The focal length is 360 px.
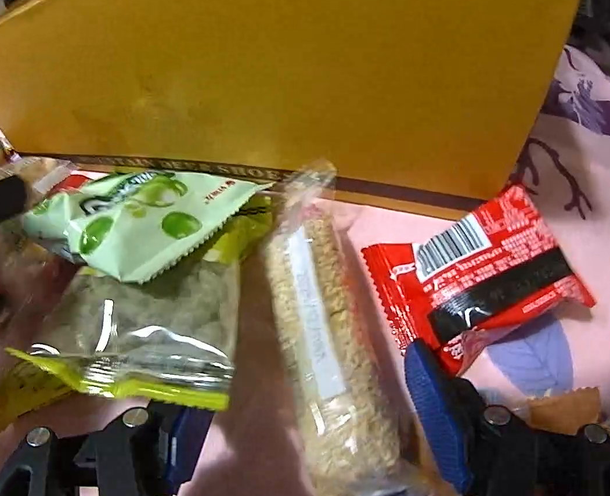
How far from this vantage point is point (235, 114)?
0.13 meters

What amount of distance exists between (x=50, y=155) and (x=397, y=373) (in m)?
0.25

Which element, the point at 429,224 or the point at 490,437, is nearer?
the point at 490,437

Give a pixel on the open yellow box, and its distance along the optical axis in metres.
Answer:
(262, 79), 0.114 metres

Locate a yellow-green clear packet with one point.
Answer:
(146,334)

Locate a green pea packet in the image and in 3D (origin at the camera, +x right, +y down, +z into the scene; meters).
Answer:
(135,223), at (-0.058, -0.008, 0.112)

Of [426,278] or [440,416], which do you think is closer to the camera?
[440,416]

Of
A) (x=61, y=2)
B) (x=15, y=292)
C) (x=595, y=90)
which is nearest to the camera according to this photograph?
(x=61, y=2)

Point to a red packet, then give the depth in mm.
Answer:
[484,271], 113 mm

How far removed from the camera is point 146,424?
0.07m

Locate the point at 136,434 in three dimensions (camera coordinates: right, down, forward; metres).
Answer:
(-0.040, 0.043, 0.068)

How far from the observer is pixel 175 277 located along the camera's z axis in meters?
0.11

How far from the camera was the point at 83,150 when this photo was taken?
0.18 m

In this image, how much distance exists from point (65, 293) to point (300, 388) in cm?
9.0

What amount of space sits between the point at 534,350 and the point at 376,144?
0.10 meters

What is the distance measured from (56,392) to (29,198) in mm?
102

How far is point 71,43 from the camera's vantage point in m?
0.11

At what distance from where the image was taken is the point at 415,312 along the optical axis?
0.380 feet

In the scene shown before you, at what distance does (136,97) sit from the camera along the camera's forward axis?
13.4 cm

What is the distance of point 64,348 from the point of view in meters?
0.09

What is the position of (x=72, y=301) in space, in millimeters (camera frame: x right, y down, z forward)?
(-81, 18, 104)
